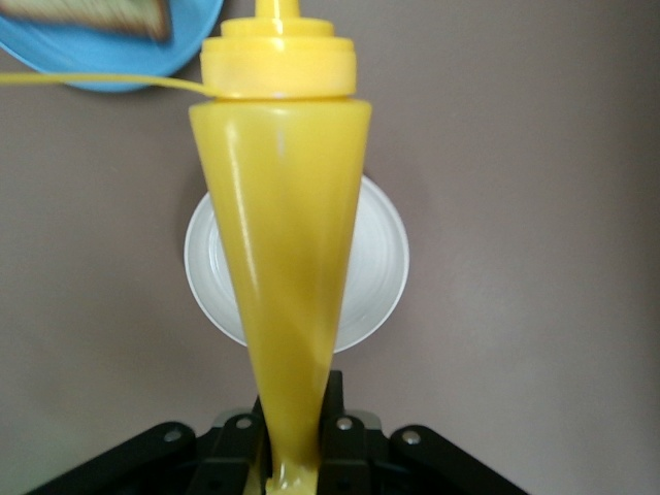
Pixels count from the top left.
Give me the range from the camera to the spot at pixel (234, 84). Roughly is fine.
Its depth is about 8 centimeters.

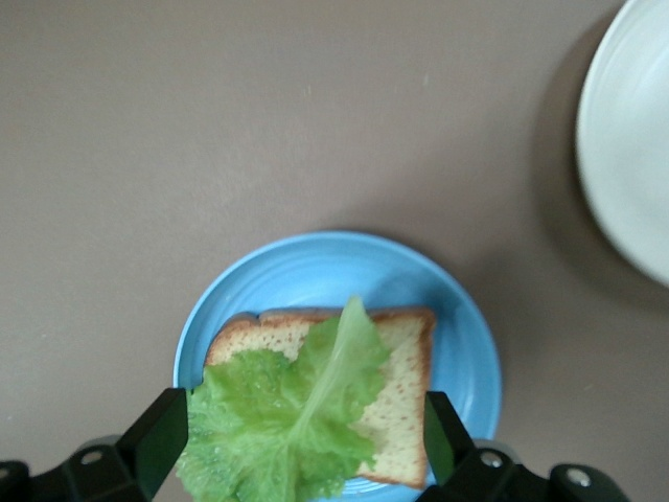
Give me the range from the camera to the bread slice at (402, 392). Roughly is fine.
Its depth is about 24 centimeters.

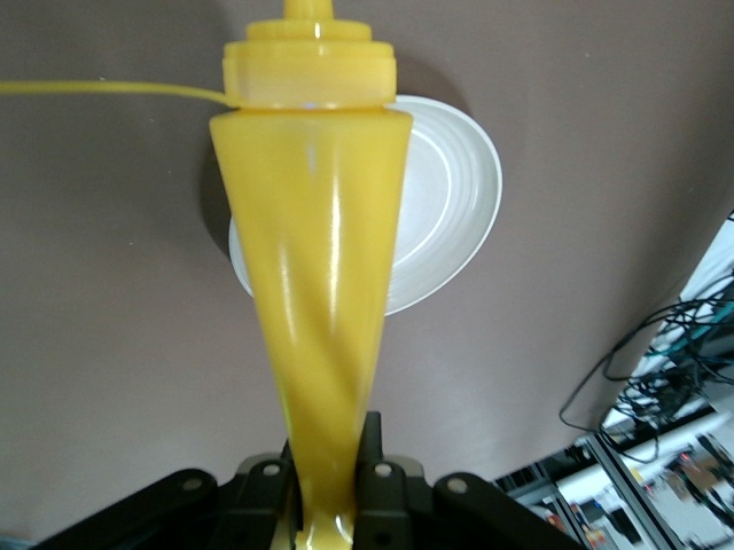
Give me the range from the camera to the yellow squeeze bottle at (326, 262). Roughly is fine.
Its depth is about 9 centimeters.

